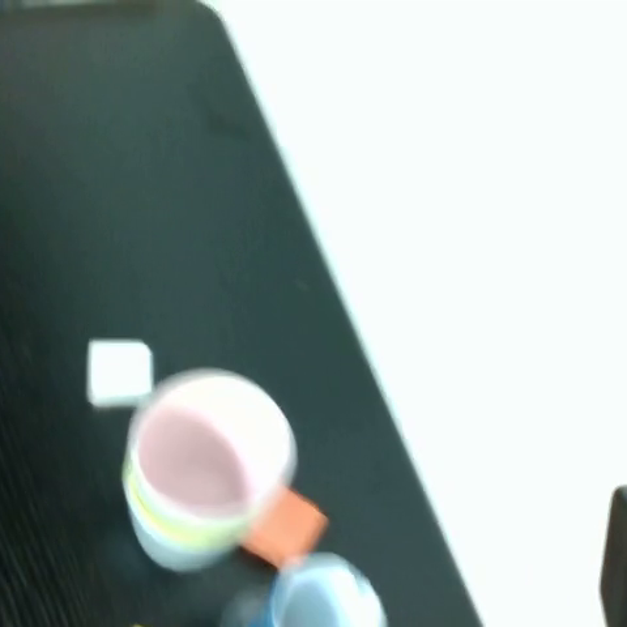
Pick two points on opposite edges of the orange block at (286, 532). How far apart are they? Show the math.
Physical size: about 4.7 cm
Edge pixels: (267, 561), (308, 500)
Apparent size = sqrt((308 - 267)^2 + (561 - 500)^2) = 73 px
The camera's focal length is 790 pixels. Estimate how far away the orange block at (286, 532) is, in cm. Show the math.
Depth = focal length * physical size / apparent size = 790 * 4.7 / 73 = 50.9 cm
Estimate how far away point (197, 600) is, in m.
0.502
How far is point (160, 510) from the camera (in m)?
0.436
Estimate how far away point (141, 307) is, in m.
0.565
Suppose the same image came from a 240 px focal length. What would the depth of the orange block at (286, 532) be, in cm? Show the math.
Depth = focal length * physical size / apparent size = 240 * 4.7 / 73 = 15.5 cm
